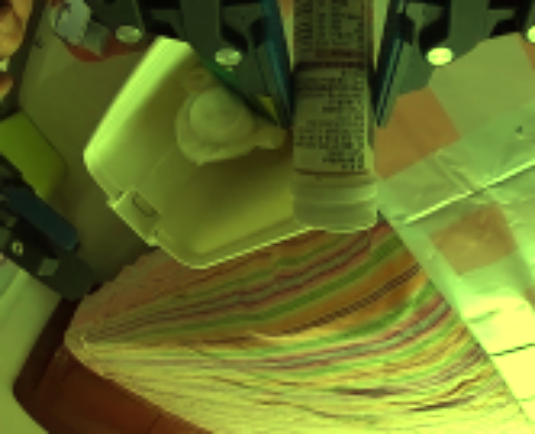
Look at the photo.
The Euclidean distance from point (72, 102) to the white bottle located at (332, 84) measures 1.198 metres.
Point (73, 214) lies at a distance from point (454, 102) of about 1.717 metres.
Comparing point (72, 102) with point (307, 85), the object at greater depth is point (72, 102).
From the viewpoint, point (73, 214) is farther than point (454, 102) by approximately 1.328 metres.
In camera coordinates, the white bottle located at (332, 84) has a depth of 0.087 metres.
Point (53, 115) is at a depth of 1.055 metres.
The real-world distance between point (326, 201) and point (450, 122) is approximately 0.112 metres.
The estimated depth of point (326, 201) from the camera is 0.101 metres.
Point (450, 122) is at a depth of 0.159 metres.
